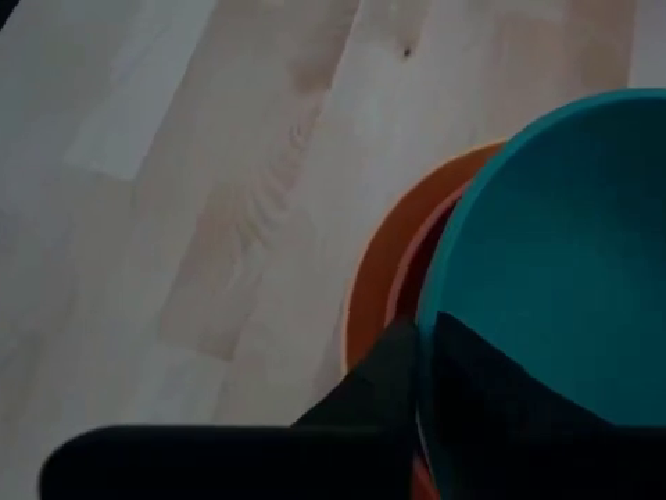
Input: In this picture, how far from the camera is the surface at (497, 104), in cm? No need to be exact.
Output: 26 cm.
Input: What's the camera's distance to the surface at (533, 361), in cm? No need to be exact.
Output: 13 cm.
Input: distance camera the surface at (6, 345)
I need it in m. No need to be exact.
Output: 0.23 m.
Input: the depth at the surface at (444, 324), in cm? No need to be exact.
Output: 9 cm.
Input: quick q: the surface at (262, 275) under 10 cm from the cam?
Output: No.
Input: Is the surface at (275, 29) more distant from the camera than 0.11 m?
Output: Yes.
